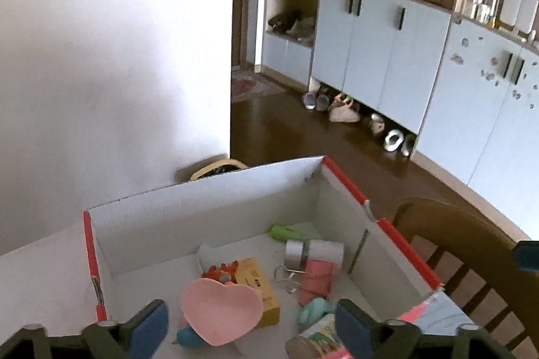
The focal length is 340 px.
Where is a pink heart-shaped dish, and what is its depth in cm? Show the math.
Pixel: (222, 310)
Endpoints: (181, 307), (259, 321)
Apparent span = sqrt((259 - 181)**2 + (321 - 307)**2) = 79 px
True span ~ 7.3 cm
Distance = focal length * true span / apparent span = 340 * 7.3 / 79 = 31.4 cm
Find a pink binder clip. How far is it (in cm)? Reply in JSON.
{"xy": [315, 280], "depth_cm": 35.8}
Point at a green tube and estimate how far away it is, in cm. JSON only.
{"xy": [288, 233], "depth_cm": 42.8}
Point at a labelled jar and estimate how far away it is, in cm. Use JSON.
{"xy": [313, 341], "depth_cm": 29.5}
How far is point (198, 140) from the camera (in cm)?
127.7
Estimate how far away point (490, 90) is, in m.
1.330
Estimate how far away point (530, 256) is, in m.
0.151
